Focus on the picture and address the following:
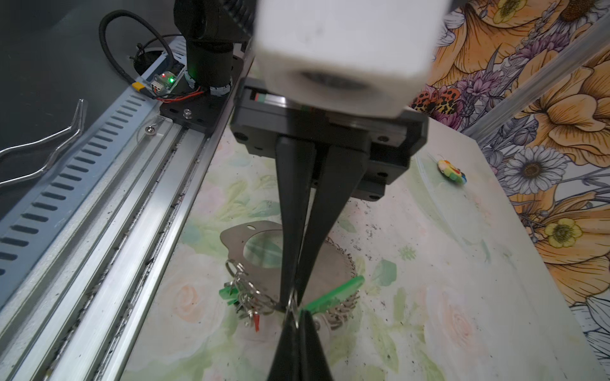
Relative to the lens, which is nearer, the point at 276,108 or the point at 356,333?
the point at 276,108

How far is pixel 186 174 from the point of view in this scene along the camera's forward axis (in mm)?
262

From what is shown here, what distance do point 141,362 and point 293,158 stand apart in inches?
7.64

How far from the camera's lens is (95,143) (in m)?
0.24

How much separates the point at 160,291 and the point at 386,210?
1.069 feet

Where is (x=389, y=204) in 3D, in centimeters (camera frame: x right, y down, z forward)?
(15.8, 0.5, 37.1)

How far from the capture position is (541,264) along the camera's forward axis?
46.5cm

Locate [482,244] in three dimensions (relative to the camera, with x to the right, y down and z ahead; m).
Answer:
(0.360, 0.078, 0.417)

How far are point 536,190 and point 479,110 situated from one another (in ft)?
0.89

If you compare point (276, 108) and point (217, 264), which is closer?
point (276, 108)

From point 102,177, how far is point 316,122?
24.5cm

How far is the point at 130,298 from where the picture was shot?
0.621 ft

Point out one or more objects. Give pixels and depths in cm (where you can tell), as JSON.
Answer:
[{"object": "table", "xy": [429, 264], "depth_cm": 33.6}, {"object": "keyring", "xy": [245, 284]}]

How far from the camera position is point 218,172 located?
27.6 cm

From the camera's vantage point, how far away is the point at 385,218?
0.35 m

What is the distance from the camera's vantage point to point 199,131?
0.30 metres

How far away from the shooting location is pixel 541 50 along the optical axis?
539 millimetres

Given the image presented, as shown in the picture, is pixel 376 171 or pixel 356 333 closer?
pixel 376 171
